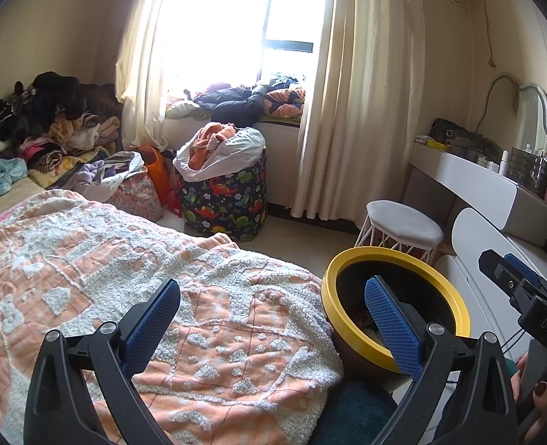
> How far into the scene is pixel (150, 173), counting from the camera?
1335 mm
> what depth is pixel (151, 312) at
76 mm
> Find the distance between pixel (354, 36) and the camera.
882 mm
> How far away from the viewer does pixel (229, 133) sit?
1113 mm
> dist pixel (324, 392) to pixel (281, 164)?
1344 mm
